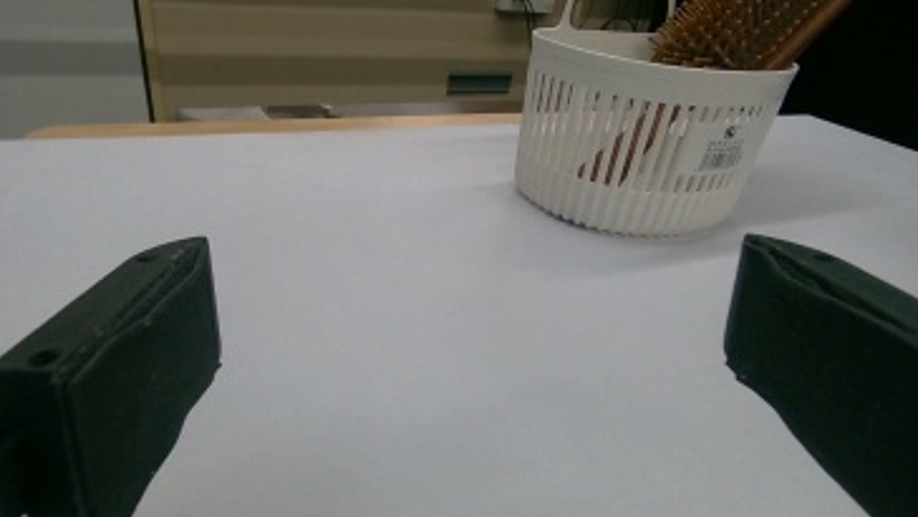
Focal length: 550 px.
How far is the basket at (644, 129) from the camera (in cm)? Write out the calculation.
True size ≈ 14.2 cm
Edges: (533, 48), (757, 153)
Size in pixels = √((757 - 533)² + (153 - 48)²) = 247 px
Depth = focal length × true size / size in pixels = 550 × 14.2 / 247 = 31.6 cm
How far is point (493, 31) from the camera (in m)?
1.576
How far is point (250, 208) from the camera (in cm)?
31.7
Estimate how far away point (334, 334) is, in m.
0.226
